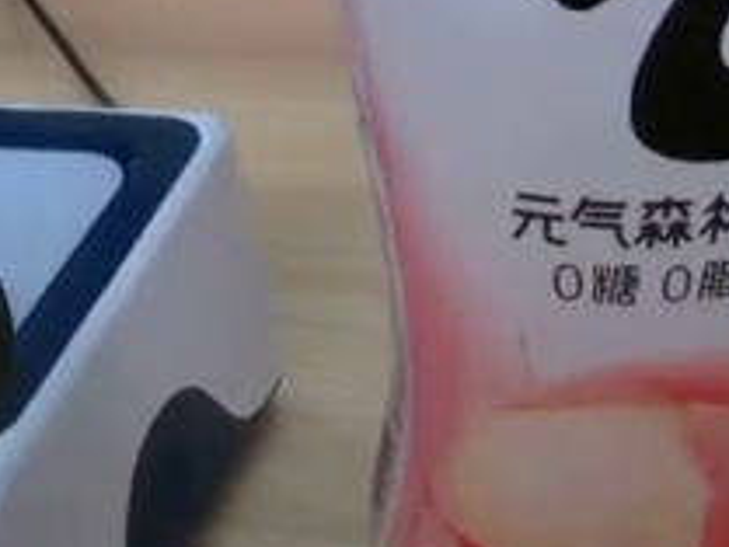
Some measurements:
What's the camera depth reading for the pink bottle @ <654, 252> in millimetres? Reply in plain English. Roughly 105 millimetres.
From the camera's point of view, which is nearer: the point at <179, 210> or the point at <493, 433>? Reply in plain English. The point at <493, 433>, I think.
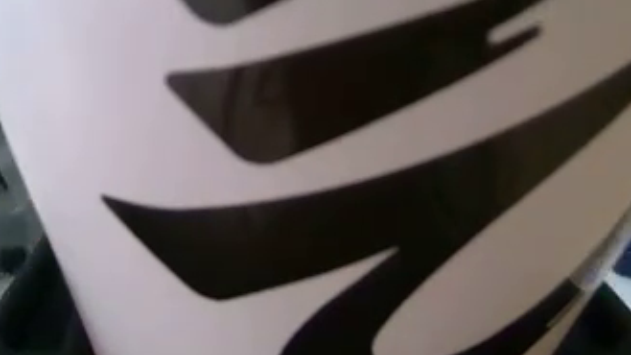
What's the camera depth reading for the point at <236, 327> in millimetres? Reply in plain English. Roughly 60 millimetres.
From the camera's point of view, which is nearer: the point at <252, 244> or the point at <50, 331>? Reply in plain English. The point at <252, 244>, I think.
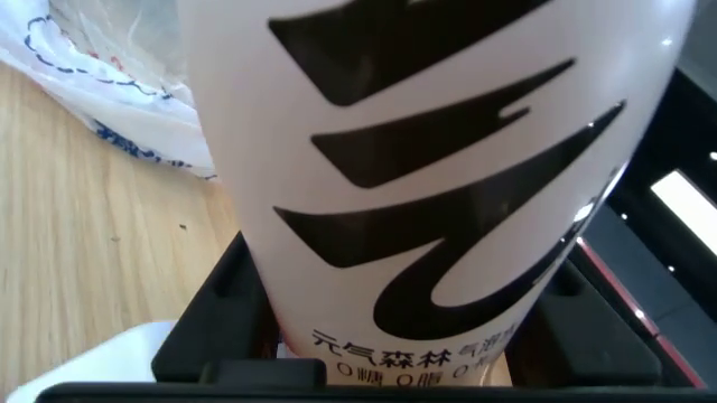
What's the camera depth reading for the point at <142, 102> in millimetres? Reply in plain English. Roughly 226 millimetres.
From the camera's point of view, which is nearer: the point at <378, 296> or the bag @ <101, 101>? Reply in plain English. The point at <378, 296>, I think.
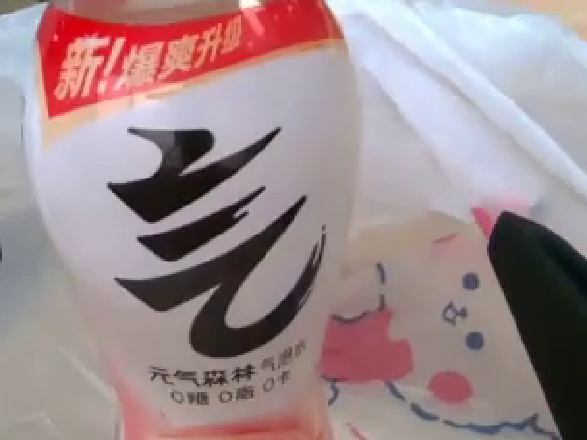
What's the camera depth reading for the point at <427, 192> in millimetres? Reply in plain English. Roughly 247 millimetres.
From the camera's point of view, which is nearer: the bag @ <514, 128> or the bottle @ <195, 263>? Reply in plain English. The bottle, I think.
